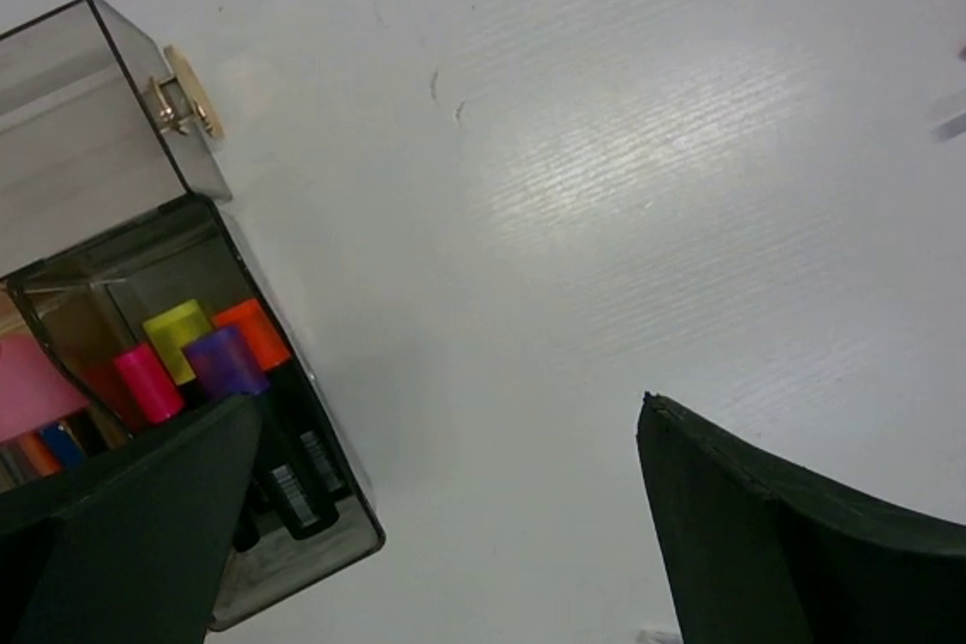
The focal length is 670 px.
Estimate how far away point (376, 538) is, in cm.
27.6
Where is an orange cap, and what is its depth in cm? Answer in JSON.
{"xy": [247, 316], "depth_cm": 28.8}
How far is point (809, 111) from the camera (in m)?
0.332
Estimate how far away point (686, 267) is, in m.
0.338
